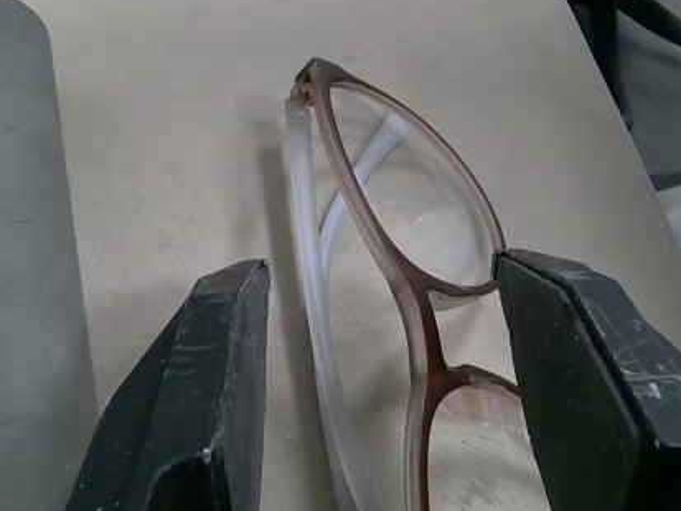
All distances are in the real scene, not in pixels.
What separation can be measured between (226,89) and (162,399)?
95mm

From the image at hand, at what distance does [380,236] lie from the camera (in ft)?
0.376

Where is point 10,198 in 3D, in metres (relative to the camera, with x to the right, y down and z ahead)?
(-0.055, -0.009, 0.105)

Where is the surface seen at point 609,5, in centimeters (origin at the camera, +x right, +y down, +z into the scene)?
(43.8, -40.7, 104.2)

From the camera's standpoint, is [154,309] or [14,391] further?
[154,309]

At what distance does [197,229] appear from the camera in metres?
0.131

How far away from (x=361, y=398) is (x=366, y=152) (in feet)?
0.180

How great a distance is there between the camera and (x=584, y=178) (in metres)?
0.155

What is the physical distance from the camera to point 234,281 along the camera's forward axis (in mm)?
104

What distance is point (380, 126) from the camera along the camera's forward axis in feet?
0.486

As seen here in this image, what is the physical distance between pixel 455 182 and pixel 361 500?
7.3 cm

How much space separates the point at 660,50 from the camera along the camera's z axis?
1.178 meters

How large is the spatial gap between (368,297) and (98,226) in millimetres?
55

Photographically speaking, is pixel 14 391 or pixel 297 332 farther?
pixel 297 332

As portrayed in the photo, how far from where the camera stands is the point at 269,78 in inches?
5.98

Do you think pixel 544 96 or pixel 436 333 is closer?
pixel 436 333

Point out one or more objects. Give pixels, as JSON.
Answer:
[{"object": "glasses", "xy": [401, 251]}]

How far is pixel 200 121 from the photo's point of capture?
14.3 centimetres
